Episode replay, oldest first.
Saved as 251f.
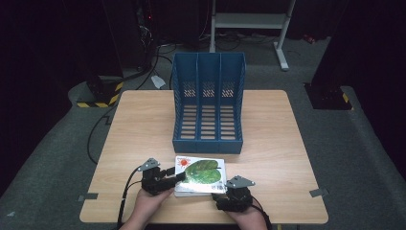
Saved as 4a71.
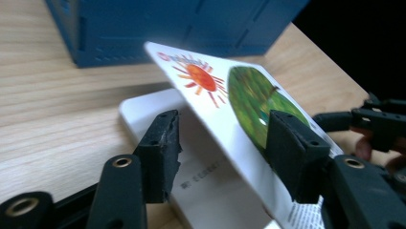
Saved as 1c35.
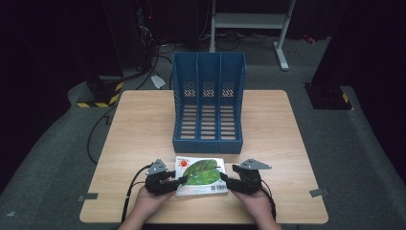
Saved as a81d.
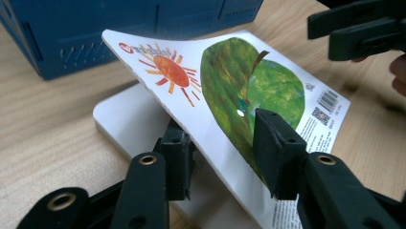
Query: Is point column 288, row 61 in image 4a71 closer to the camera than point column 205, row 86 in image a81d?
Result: No.
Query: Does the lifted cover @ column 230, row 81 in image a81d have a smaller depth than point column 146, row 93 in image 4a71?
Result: Yes.
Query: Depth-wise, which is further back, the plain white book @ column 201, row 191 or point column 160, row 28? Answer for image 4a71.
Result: Point column 160, row 28.
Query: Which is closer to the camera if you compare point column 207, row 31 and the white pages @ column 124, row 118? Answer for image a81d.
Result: The white pages @ column 124, row 118.
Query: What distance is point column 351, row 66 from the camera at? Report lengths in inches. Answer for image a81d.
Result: 11.3 inches.
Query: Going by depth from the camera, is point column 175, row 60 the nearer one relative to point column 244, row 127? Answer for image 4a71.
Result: No.
